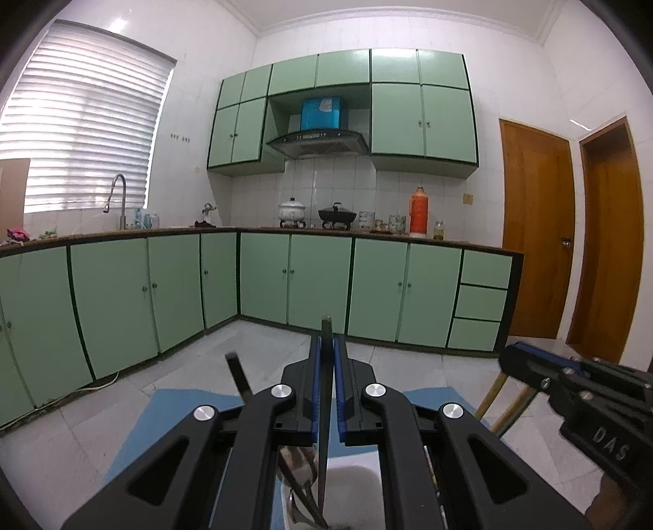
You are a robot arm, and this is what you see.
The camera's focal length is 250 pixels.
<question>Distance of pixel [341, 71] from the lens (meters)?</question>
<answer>1.50 meters.</answer>
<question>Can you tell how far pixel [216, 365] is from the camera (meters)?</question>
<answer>1.32 meters.</answer>
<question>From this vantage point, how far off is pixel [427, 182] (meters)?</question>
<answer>1.89 meters.</answer>
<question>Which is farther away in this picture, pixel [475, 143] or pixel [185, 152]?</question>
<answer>Pixel [185, 152].</answer>
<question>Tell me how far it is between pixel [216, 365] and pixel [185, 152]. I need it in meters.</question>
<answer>1.78 meters.</answer>
